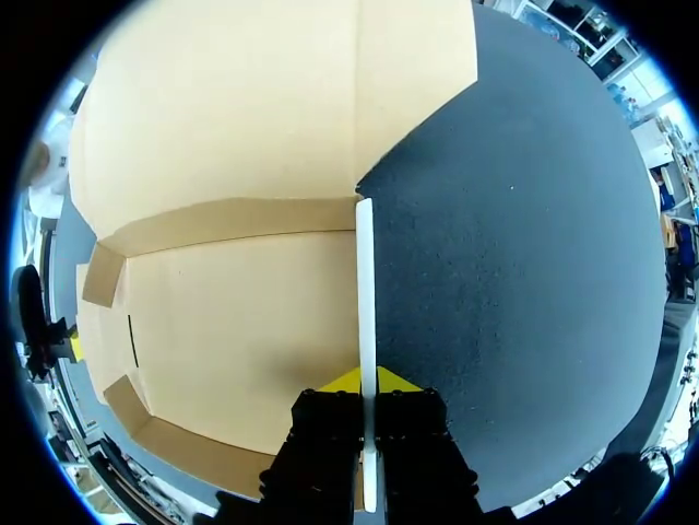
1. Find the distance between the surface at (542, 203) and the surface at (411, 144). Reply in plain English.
The vector from the surface at (542, 203) to the surface at (411, 144) has a length of 9.1 centimetres.
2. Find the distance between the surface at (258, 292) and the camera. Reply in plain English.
Looking through the camera, the surface at (258, 292) is about 10.7 centimetres away.
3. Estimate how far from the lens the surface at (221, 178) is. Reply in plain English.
The surface at (221, 178) has a depth from the camera of 10.7 centimetres.
